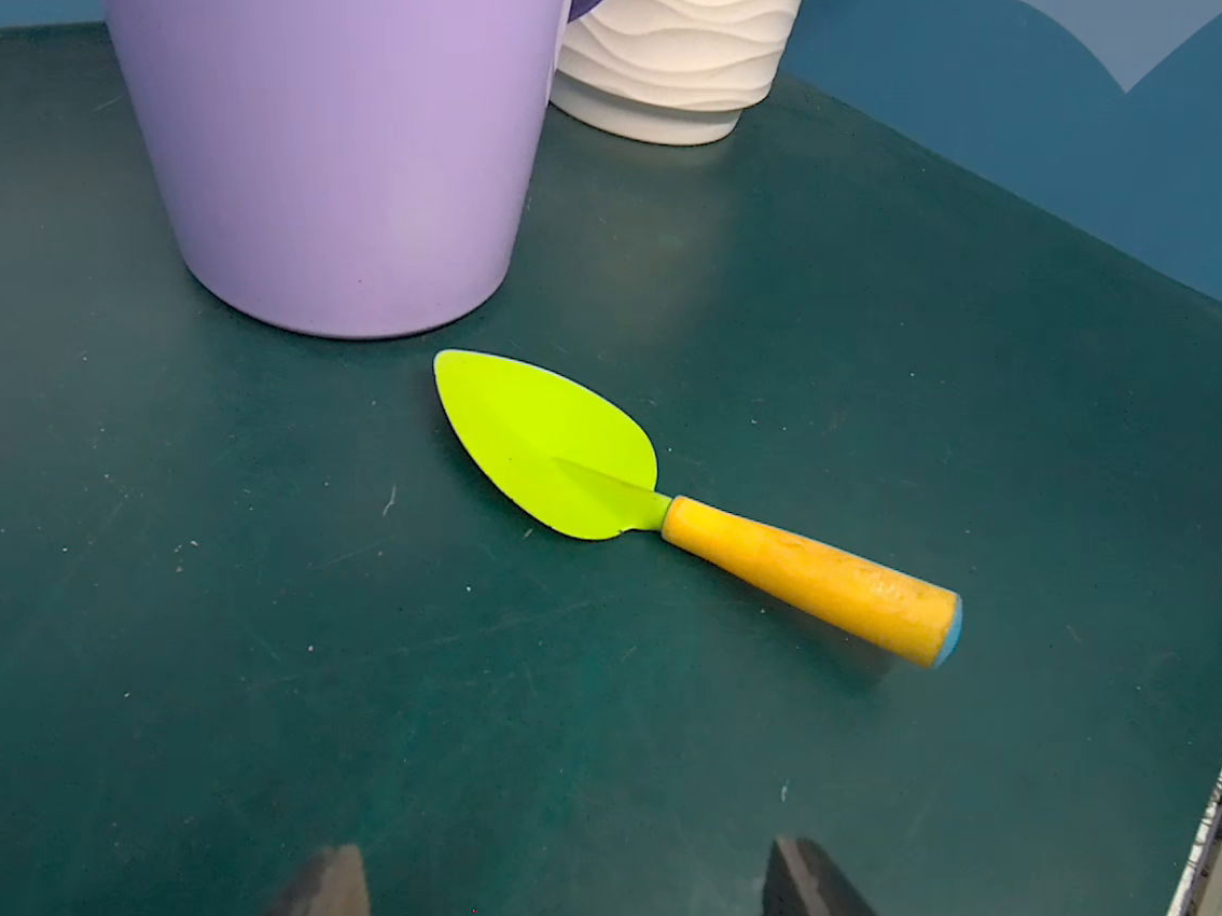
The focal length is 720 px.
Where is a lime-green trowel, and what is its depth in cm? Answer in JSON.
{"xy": [549, 435], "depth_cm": 27.6}
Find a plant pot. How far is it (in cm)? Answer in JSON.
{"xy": [670, 58], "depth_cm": 46.1}
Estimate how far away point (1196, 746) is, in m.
0.253
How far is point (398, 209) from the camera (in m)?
0.270
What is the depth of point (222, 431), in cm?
26.0
